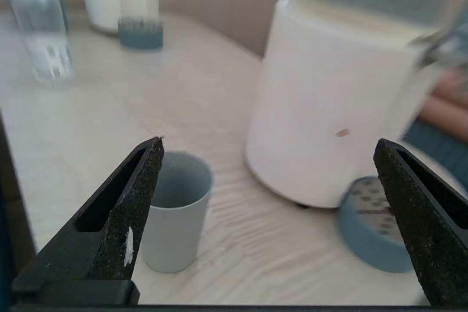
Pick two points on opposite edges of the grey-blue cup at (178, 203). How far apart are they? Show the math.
True size ≈ 12.5 cm
Endpoints: (163, 272), (190, 154)
Size in the image = sqrt((190 - 163)^2 + (272 - 154)^2) = 121 px
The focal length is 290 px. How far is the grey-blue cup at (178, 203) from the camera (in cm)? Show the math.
Depth = focal length * true size / size in the image = 290 * 12.5 / 121 = 30.0 cm
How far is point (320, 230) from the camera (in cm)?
38.4
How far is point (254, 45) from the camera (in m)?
1.428
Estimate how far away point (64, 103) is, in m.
0.523
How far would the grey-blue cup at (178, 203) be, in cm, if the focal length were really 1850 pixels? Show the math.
Depth = focal length * true size / size in the image = 1850 * 12.5 / 121 = 191.1 cm
